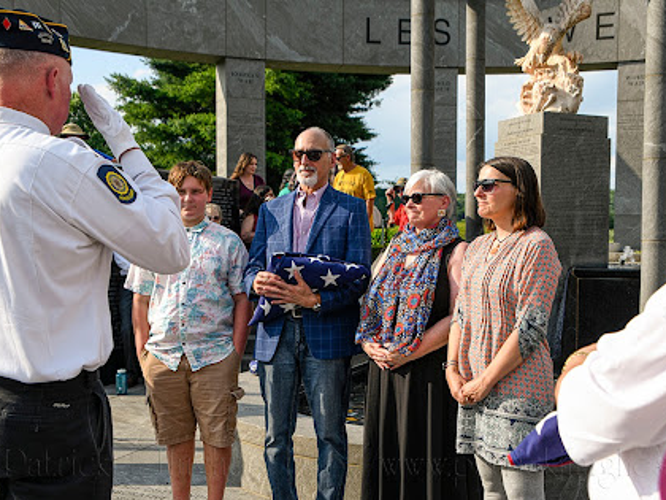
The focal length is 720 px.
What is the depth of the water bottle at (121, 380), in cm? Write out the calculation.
Endpoints: (120, 368), (121, 395)
True size ~ 27.4 cm
Size in the image = sqrt((121 - 120)**2 + (395 - 368)**2) = 27 px
Depth = focal length * true size / size in the image = 720 * 27.4 / 27 = 730.7 cm
